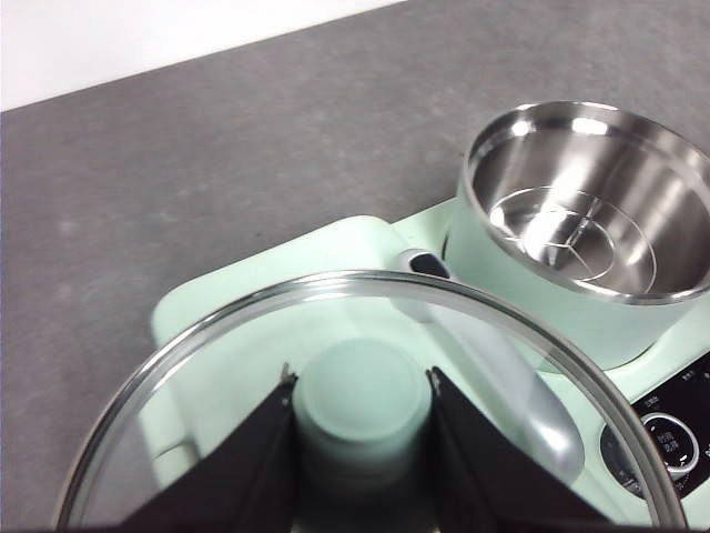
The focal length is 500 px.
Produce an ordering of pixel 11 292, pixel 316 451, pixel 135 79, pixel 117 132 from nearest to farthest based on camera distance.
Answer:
pixel 316 451 < pixel 11 292 < pixel 117 132 < pixel 135 79

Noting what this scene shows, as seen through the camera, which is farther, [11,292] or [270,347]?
[11,292]

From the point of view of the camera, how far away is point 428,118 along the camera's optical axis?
0.55m

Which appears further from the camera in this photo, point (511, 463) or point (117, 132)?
point (117, 132)

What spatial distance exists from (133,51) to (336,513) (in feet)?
1.97

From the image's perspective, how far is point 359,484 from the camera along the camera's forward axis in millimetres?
102

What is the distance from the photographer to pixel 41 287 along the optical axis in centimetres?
40.6

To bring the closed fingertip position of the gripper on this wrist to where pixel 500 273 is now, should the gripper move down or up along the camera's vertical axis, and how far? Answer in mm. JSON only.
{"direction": "up", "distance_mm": 23}

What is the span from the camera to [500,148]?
330mm

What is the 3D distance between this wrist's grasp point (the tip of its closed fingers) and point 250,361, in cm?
6.7

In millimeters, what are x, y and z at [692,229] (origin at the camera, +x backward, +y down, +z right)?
(-315, -24, 205)

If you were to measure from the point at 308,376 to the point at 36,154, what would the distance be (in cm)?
51.5

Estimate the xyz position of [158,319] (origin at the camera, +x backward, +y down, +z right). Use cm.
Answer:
(-29.4, 3.0, -11.9)

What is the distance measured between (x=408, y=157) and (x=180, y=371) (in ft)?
1.28

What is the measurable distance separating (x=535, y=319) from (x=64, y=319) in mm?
359

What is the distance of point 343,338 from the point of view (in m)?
0.20

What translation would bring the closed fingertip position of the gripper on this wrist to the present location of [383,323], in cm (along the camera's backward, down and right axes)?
(-6.8, -0.4, 0.8)

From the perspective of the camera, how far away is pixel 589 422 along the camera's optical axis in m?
0.30

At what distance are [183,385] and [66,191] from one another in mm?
384

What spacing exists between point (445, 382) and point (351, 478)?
0.092 feet

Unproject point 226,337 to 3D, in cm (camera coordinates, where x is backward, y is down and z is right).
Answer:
(-18.0, 2.5, -4.9)

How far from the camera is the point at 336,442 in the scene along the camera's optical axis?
0.319ft

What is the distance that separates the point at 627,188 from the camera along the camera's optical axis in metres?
0.35

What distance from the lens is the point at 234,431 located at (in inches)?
3.60

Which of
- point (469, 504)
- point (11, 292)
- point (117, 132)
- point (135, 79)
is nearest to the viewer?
point (469, 504)

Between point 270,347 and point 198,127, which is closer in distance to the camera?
point 270,347

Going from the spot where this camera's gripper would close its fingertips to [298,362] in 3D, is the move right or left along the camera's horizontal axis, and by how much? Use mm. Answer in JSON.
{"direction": "left", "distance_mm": 24}
